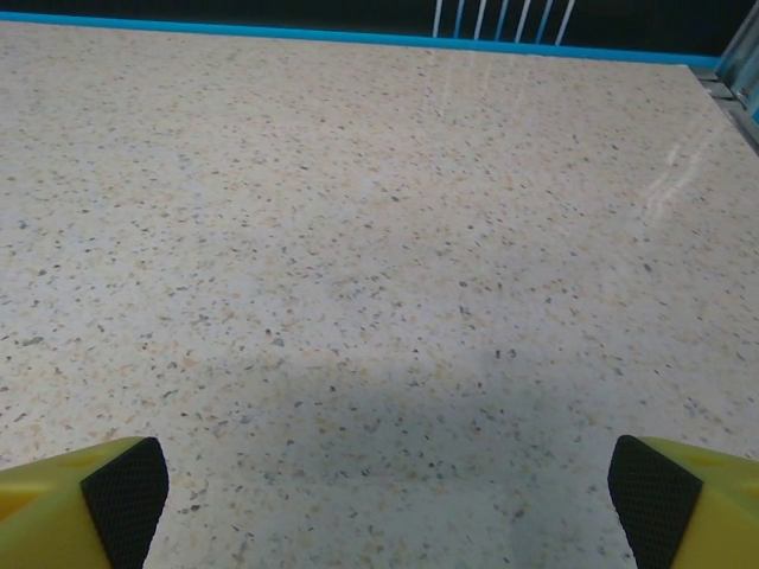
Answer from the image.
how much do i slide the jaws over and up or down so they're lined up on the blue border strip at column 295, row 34 Approximately 0.073 m left and 0.092 m up.
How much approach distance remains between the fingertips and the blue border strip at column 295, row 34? Something like 0.364 m.
